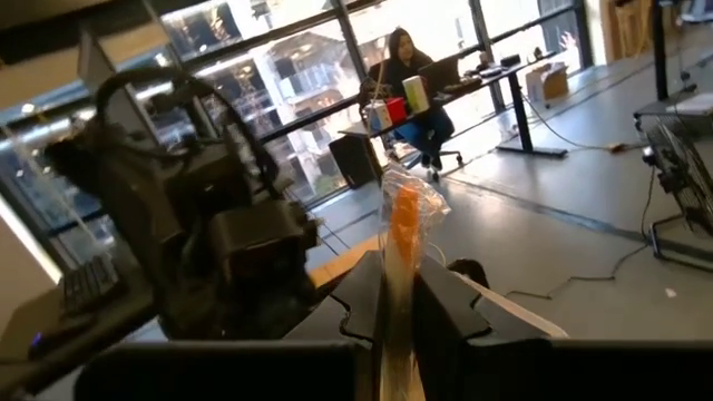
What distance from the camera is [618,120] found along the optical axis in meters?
3.038

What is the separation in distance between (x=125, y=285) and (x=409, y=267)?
1021 millimetres

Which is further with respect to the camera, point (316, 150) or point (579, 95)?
point (579, 95)

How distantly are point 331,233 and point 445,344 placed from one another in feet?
10.007

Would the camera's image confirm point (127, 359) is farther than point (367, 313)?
No

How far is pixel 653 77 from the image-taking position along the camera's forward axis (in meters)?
3.728

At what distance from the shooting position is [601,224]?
1.939m

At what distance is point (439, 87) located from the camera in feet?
8.445

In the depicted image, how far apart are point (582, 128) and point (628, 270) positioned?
2.027 m

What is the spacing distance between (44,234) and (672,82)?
5.324m

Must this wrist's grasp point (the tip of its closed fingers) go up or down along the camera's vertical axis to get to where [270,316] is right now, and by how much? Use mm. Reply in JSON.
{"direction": "down", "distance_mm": 52}

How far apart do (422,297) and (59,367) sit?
0.910 m

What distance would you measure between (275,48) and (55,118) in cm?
185.4

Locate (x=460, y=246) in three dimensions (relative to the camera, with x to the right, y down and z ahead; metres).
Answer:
(0.605, 0.288, 2.242)

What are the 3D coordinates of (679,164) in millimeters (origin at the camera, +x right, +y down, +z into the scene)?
(1261, -144, 1423)

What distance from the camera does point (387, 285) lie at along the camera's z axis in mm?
86

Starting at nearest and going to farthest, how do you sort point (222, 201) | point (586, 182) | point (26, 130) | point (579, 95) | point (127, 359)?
1. point (127, 359)
2. point (222, 201)
3. point (586, 182)
4. point (26, 130)
5. point (579, 95)

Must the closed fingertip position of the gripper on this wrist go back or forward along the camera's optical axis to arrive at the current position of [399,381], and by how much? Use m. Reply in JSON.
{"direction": "back", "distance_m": 0.021}

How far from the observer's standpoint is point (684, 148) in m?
1.412

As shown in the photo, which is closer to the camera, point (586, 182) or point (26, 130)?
point (586, 182)

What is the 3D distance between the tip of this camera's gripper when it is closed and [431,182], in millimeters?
3342

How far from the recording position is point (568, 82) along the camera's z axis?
4.543 meters

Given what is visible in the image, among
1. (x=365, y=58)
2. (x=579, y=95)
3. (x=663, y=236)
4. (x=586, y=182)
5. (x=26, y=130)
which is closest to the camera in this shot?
(x=663, y=236)

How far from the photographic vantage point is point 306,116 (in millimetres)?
3616

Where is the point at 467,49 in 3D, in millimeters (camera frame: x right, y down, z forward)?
(1160, -1686, 4005)

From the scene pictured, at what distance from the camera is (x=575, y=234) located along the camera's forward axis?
1938mm

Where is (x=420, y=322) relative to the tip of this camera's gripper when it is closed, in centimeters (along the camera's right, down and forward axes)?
(0.3, 0.9, -2.7)
